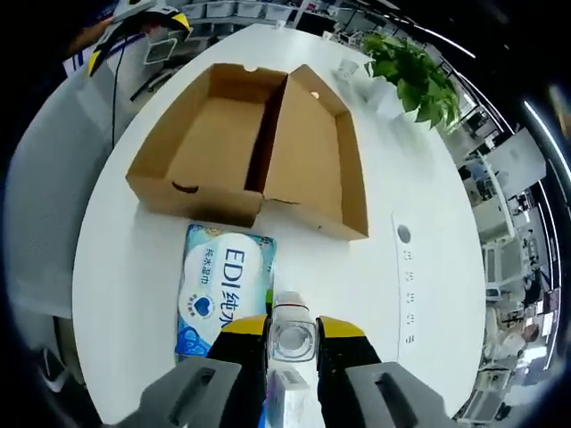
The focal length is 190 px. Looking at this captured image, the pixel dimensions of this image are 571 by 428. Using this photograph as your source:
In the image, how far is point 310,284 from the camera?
0.25 metres

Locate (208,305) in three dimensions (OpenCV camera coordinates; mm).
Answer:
(-74, 65, 141)

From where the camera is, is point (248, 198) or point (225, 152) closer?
point (248, 198)

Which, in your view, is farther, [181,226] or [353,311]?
[353,311]

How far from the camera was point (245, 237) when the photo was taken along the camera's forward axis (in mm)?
179

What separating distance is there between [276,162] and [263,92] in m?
0.25

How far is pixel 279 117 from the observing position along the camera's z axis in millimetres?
209

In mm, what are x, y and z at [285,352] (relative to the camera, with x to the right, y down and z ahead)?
(-5, 69, 90)

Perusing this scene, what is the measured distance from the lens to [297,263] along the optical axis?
0.25 meters

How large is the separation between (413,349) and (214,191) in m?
0.42

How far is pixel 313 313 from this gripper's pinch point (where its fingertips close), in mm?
122

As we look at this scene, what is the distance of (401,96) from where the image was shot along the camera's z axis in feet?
1.15

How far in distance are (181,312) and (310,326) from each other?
0.11 m

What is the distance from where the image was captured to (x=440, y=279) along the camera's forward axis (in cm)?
34.1

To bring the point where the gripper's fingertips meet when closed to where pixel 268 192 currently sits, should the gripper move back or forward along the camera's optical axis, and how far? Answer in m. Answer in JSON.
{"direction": "forward", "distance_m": 0.043}

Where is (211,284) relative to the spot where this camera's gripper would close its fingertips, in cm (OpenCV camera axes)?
(-8.3, -0.7, 2.1)

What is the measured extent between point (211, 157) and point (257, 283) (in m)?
0.21

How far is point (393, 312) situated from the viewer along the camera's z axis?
0.27 m

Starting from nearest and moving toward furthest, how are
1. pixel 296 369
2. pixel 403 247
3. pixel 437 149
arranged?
pixel 296 369 < pixel 403 247 < pixel 437 149

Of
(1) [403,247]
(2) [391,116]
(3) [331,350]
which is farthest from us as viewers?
(2) [391,116]

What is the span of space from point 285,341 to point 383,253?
26.6cm

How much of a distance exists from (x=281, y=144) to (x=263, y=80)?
21.4 centimetres

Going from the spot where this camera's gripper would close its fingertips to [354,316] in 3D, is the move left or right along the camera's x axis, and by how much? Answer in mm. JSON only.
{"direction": "right", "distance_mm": 79}

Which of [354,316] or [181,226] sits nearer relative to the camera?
[181,226]

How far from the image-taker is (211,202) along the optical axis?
178 mm

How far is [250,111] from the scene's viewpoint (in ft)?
1.03

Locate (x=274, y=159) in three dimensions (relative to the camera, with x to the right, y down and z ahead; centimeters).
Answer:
(-2.0, -7.3, 18.4)
